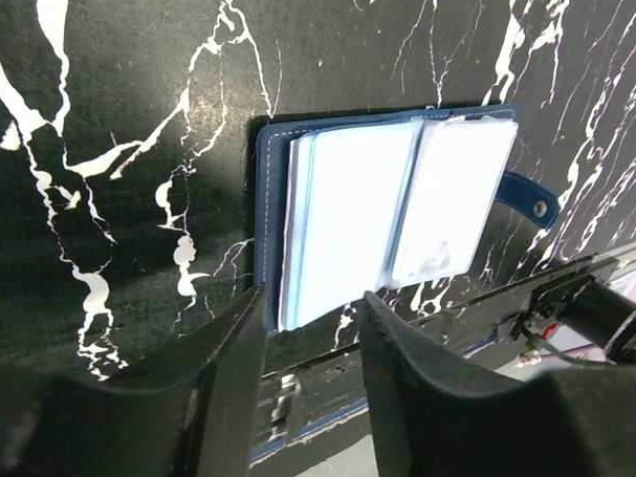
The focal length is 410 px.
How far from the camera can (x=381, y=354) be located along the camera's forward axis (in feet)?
0.29

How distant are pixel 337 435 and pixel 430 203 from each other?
0.21m

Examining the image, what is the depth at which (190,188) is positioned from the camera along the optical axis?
0.15 m

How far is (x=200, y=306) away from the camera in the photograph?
0.17 m

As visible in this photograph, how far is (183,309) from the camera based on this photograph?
17.1cm

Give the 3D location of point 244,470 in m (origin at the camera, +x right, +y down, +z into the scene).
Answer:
(-0.018, 0.057, 0.099)

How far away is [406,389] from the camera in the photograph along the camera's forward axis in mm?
66

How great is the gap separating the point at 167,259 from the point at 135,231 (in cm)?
1.8

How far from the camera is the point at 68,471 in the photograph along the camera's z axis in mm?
36

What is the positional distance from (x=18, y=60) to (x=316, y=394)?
239 mm

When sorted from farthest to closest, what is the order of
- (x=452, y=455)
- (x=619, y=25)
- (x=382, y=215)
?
(x=619, y=25)
(x=382, y=215)
(x=452, y=455)

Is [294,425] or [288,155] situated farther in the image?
[294,425]

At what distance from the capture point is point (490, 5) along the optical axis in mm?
184

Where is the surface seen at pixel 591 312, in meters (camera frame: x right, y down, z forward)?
(0.300, 0.082, 0.446)

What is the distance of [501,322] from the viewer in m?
0.41

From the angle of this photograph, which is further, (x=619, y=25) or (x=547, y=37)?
(x=619, y=25)

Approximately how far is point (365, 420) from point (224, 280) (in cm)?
21.9

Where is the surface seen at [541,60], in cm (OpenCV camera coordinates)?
(12.3, -9.8, 22.5)

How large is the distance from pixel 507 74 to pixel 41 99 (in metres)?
0.21

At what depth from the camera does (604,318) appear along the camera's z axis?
0.44 meters

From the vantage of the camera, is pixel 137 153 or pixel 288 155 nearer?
pixel 137 153

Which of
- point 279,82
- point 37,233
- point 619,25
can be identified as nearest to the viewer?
point 37,233

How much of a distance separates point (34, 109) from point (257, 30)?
0.07 meters
